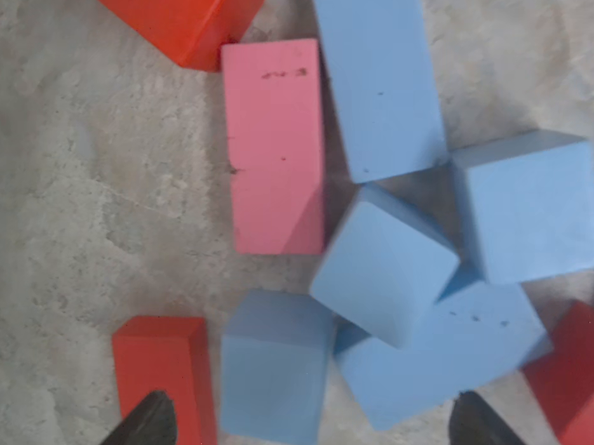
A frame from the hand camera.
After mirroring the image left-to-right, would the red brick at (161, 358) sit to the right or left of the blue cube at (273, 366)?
Right
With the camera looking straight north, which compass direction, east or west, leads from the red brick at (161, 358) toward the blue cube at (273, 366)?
East
